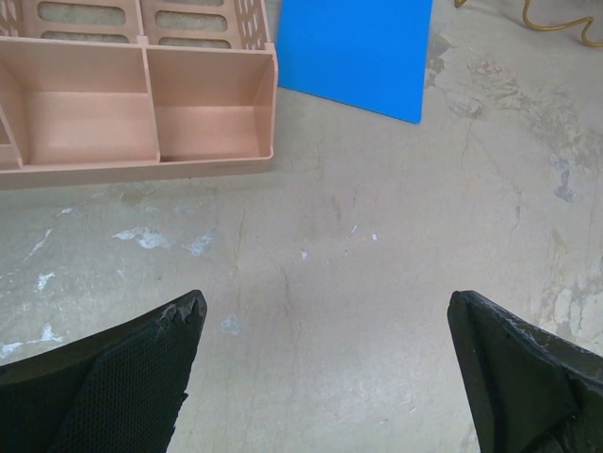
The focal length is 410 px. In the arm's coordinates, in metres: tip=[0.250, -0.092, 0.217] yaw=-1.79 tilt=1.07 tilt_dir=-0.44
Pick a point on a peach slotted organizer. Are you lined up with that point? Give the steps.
Peach slotted organizer: at (132, 93)
Spot straight below the gripper: (252, 305)
Offset right in the picture ≈ -0.101 m
Offset up in the picture ≈ 0.154 m
Picture right, in the arm's axes = (cos(yaw), sin(yaw)) = (cos(-1.79), sin(-1.79)) = (-0.217, -0.976)
Picture up, in the arm's axes = (-sin(yaw), cos(yaw)) = (0.976, -0.217)
Move = offset right × picture right + offset up × picture up = -0.101 × (-0.217, -0.976) + 0.154 × (0.976, -0.217) = (0.172, 0.065) m
New position = tip + move = (0.250, -0.092) + (0.172, 0.065) = (0.422, -0.027) m
Distance to move = √(0.172² + 0.065²) = 0.184 m
Lined up (within 0.02 m)? 0.184 ≥ 0.02, so no
